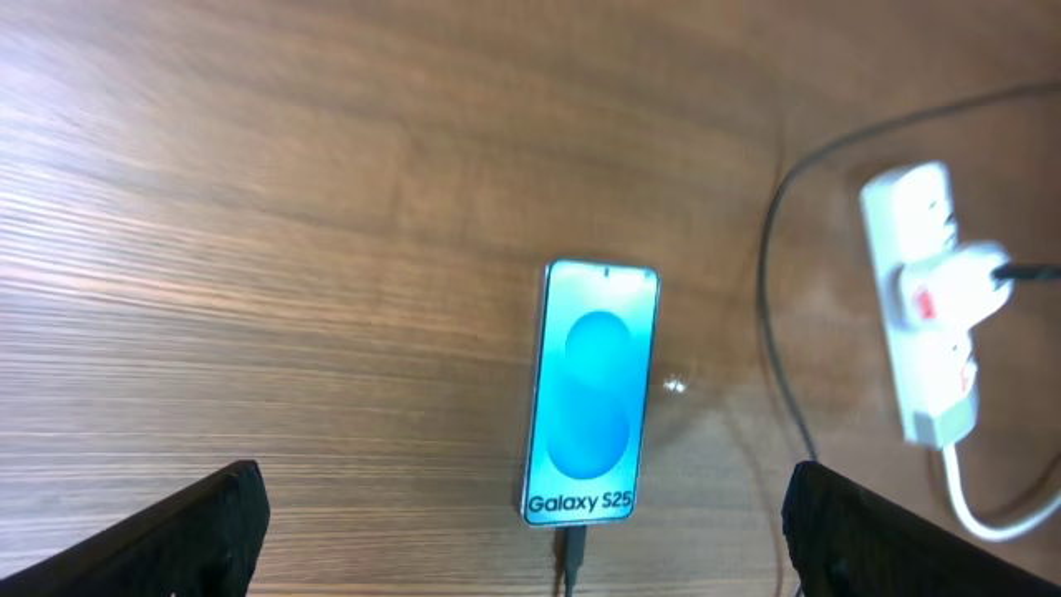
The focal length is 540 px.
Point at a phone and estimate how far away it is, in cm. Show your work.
Pixel: (602, 296)
Edges: (576, 523), (604, 264)
Apparent size = √((604 - 576)² + (523 - 264)²) = 261 px
True size ≈ 14.6 cm
Distance = focal length × true size / apparent size = 540 × 14.6 / 261 = 30.2 cm
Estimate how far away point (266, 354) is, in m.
0.245
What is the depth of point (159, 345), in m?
0.230
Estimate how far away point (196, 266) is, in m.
0.233
